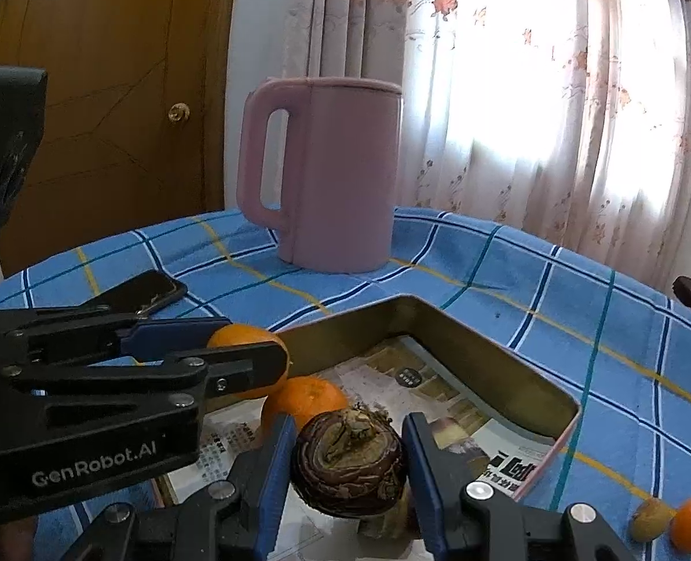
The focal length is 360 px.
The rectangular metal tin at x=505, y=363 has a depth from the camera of 19.7 cm.
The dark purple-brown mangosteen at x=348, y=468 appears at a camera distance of 9.3 cm.
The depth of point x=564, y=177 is 112.8 cm.
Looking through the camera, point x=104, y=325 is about 12.6 cm away.
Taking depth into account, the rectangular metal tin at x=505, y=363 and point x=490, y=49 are 114.4 cm apart.
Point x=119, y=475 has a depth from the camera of 5.9 cm.
